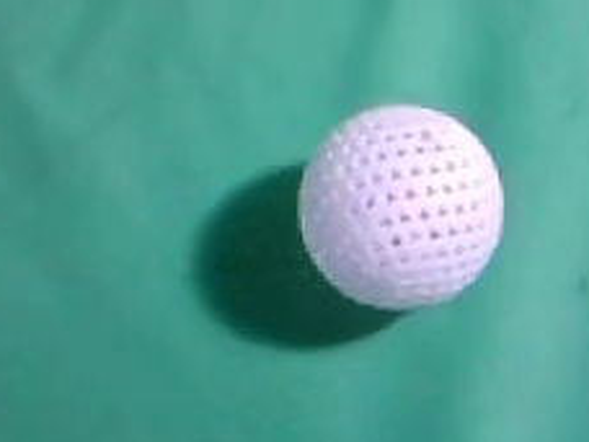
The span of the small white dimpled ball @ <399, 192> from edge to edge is 4cm.
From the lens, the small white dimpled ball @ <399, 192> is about 23cm away.
